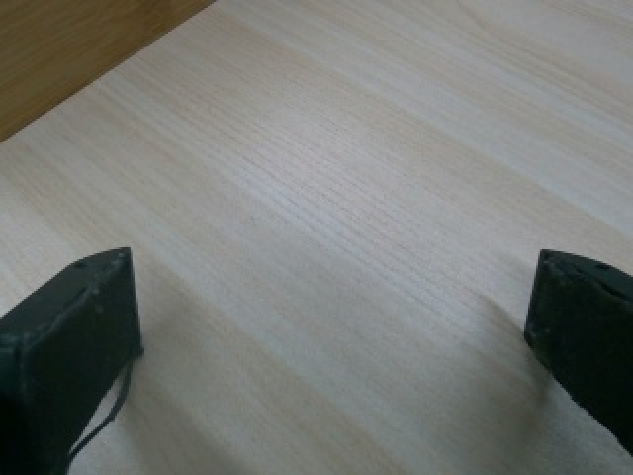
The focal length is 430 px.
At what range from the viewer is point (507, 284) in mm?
105

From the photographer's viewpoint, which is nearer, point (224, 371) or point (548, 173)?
point (224, 371)

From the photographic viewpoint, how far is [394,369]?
95 mm

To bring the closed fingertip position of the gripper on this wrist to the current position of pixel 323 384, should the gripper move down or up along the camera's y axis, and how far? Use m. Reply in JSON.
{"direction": "down", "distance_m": 0.025}

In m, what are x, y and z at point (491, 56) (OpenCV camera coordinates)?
(0.058, -0.060, 0.145)

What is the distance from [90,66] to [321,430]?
0.409ft

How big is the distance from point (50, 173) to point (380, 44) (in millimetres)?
111

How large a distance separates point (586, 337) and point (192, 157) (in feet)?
0.330

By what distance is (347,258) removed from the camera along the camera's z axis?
107 millimetres

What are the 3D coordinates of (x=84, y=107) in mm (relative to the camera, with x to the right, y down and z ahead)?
(-72, -40, 128)

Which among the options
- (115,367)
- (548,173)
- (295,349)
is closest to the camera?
(115,367)

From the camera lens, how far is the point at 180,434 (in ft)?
0.286

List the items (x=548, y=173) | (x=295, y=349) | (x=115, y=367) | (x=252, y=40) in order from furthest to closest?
(x=252, y=40) → (x=548, y=173) → (x=295, y=349) → (x=115, y=367)

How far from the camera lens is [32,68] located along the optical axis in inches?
4.57

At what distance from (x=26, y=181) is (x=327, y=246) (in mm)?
85

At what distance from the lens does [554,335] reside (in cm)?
8.1

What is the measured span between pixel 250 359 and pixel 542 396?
63 millimetres

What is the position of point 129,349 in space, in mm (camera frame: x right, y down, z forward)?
(-35, 21, 78)

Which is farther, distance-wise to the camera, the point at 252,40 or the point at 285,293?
the point at 252,40

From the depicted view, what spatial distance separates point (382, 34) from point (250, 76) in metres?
0.049

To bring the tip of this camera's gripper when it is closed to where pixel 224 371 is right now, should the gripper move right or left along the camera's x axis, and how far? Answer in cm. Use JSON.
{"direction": "left", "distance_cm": 2.3}

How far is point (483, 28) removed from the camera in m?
0.152

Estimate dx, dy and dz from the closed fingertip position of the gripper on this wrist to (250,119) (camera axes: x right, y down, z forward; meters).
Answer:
(-0.022, -0.042, 0.015)

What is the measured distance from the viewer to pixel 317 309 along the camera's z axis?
10.1 cm

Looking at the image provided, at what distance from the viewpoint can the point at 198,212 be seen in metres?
0.112

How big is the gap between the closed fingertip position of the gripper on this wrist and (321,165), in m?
0.028

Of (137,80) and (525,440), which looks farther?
(137,80)
